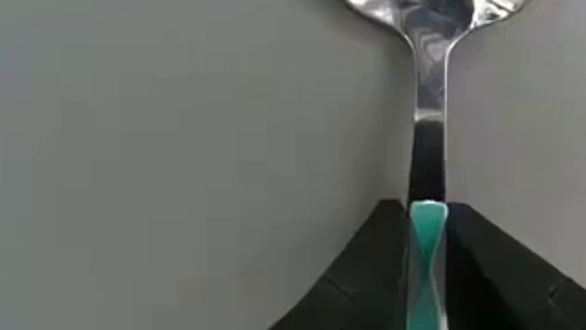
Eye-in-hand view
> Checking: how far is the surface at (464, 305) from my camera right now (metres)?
~0.086 m
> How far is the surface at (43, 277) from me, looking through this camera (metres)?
~0.106 m
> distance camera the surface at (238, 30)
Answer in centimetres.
~9.9 cm
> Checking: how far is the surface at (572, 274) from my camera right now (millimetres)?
~108 mm
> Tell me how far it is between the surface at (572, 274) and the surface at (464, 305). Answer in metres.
~0.036 m
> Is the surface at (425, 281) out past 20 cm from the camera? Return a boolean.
false
